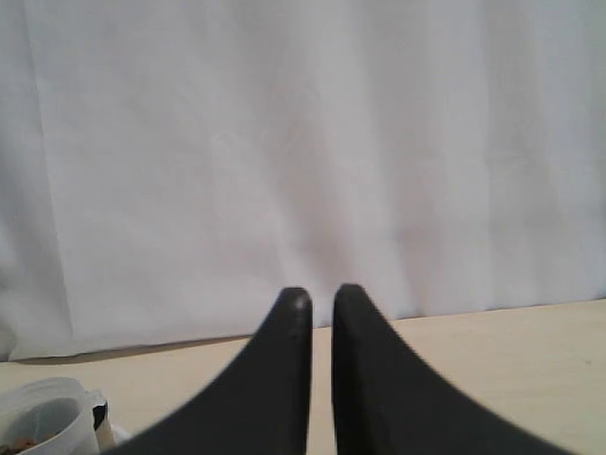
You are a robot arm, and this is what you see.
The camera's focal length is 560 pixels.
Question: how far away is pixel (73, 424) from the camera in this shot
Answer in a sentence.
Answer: The camera is 31.3 cm from pixel (73, 424).

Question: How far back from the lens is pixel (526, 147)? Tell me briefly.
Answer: 65.3 cm or so.

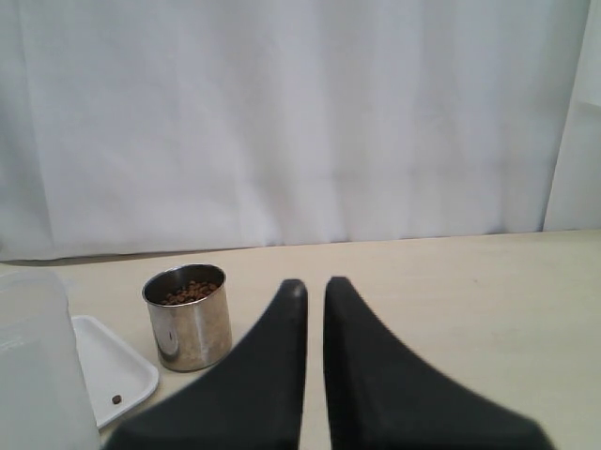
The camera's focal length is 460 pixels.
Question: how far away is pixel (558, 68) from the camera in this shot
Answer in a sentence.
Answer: The camera is 65.7 cm from pixel (558, 68).

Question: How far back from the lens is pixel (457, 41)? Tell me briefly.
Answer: 64.1 cm or so.

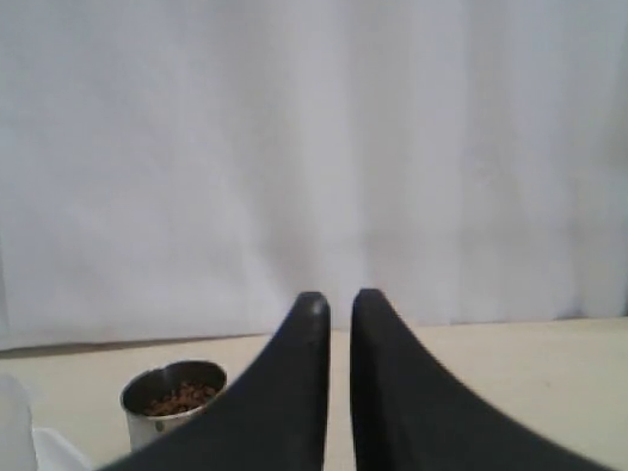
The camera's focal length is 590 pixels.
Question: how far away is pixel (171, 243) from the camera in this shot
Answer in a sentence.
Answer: The camera is 72.9 cm from pixel (171, 243).

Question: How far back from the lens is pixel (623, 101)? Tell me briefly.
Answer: 67.3 cm or so.

